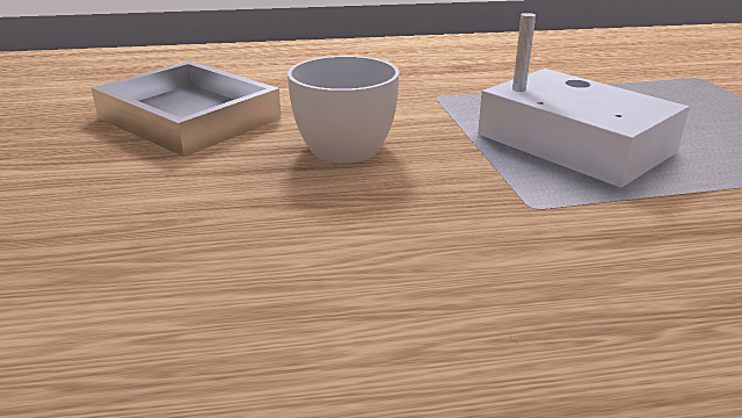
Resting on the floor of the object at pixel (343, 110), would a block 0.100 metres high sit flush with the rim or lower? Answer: No.
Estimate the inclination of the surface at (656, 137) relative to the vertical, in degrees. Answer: 0
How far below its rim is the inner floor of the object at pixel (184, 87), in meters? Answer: 0.022
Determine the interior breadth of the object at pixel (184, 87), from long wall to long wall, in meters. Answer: 0.093
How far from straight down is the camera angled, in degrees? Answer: 60
